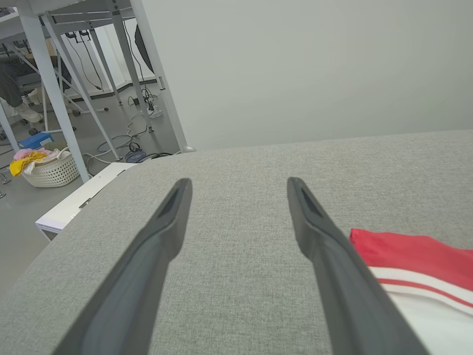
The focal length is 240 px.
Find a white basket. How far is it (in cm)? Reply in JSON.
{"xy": [53, 174], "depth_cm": 116.1}
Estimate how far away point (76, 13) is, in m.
1.129
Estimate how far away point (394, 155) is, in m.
0.312
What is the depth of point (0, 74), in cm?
179.4
